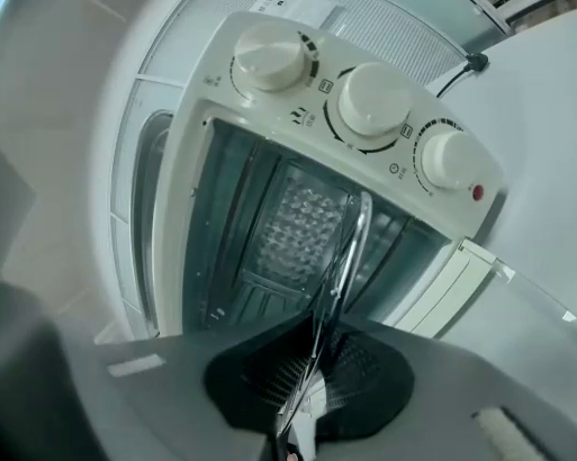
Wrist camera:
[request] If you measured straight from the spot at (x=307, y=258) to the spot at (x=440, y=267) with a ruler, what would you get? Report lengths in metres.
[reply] 0.297m
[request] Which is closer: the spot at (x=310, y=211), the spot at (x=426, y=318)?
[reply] the spot at (x=426, y=318)
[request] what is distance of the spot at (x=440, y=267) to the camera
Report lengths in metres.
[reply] 0.110m
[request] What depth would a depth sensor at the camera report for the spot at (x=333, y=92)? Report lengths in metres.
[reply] 0.077m
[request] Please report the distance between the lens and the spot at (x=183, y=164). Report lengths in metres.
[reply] 0.108m
